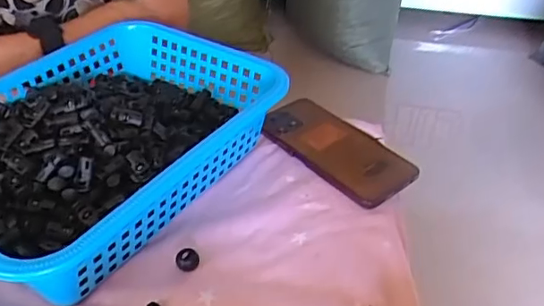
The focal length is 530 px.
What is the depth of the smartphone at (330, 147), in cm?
53.0
